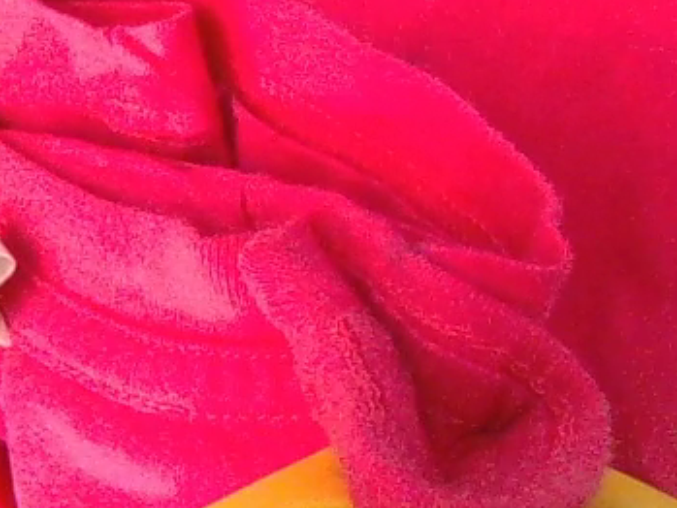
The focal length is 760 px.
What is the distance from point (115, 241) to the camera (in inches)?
5.21

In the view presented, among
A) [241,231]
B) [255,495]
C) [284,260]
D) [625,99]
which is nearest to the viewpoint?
[255,495]

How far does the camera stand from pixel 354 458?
0.082 metres

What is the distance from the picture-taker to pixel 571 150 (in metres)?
0.174

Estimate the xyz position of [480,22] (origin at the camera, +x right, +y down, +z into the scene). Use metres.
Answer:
(0.037, -0.061, 0.193)

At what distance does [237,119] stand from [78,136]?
0.032 metres

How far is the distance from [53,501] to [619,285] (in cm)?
11.8

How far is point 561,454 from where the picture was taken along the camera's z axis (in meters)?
0.078

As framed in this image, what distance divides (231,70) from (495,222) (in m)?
0.057

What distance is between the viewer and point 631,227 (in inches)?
6.51

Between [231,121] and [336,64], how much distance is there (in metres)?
0.025

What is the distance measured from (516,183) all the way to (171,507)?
0.074 metres

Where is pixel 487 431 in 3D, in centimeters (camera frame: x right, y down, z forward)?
(1.7, 2.1, 8.9)

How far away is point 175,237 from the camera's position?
127mm

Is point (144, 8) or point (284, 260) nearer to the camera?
point (284, 260)

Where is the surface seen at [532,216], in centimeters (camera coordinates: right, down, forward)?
(2.9, -0.6, 11.1)

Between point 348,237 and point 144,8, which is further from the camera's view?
point 144,8

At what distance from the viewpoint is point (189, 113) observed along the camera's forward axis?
139 mm

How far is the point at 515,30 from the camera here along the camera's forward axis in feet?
0.617

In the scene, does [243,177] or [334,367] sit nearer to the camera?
[334,367]

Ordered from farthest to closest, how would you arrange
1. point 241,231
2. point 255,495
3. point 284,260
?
point 241,231
point 284,260
point 255,495

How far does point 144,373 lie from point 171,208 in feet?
0.091

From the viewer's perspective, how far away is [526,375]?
0.086 m
